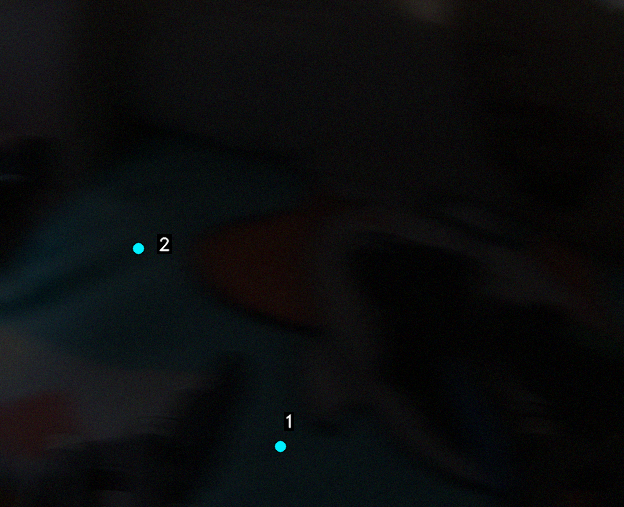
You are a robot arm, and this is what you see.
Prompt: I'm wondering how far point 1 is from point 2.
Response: Approximately 15.4 cm.

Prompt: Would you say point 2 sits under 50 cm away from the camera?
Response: yes

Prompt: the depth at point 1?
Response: It's 15.7 cm away.

